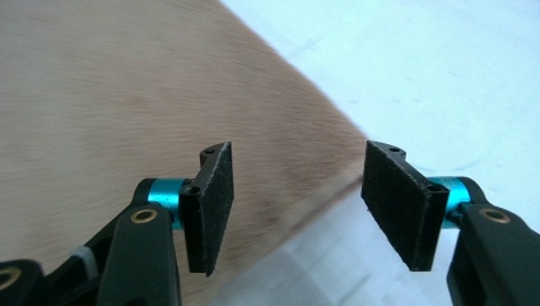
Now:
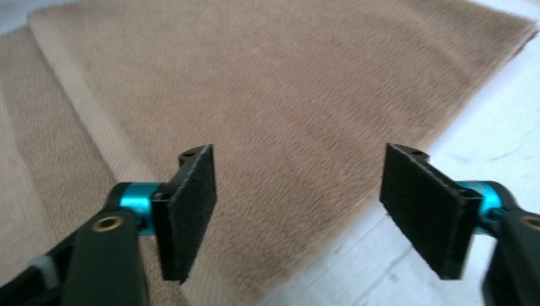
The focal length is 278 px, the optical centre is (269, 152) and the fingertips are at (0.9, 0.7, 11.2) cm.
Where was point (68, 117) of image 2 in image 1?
out of view
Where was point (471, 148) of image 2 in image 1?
[439, 157]
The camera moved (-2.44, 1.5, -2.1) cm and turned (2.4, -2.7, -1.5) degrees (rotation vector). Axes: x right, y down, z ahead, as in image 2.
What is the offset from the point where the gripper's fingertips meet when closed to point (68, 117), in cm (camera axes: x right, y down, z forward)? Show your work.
Match in image 1: out of view, so can't triangulate
Estimated depth: about 21.0 cm
Right of the camera: about -15.4 cm
Down from the camera: about -2.7 cm
Offset = (right, down, depth) - fingertips = (-15.4, -2.7, 21.0) - (0.9, 0.7, 11.2) = (-16.3, -3.4, 9.8) cm
Would closing now pinch that exact spot? no
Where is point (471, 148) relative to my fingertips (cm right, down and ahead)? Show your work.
Match in image 1: (439, 157)
Lens distortion: small
Corrected for the turn = (439, 157) rotated by (-2.4, 2.7, 1.5) degrees = (458, 174)
Shift in y = 174 - 148 = 26 px
Pixels from centre = 174 - 152 = 22 px
Depth = (focal length * move down - pixels from centre * move ahead) / shift = (278 * 1.5 - 22 * (-2.1)) / 26 = (417 - (-46.2)) / 26 = 463.2 / 26 = 17.8 cm
Right of the camera: about 13.1 cm
Down from the camera: about -0.3 cm
Offset = (right, down, depth) - fingertips = (13.1, -0.3, 17.8) - (0.9, 0.7, 11.2) = (12.2, -1.0, 6.6) cm
Would closing now pinch that exact spot? no
